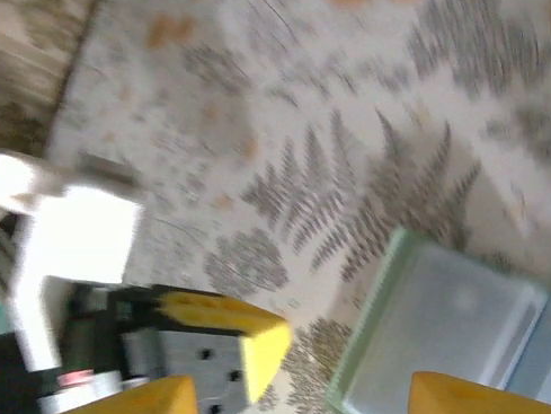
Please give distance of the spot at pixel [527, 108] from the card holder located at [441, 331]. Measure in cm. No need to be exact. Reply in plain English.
11 cm or so.

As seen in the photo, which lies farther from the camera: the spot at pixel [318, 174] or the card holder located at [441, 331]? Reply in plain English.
The spot at pixel [318, 174] sits farther back.

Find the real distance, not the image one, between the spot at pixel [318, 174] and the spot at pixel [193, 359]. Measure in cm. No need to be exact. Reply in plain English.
~14 cm

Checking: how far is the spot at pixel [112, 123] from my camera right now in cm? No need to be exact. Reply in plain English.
45 cm, roughly.

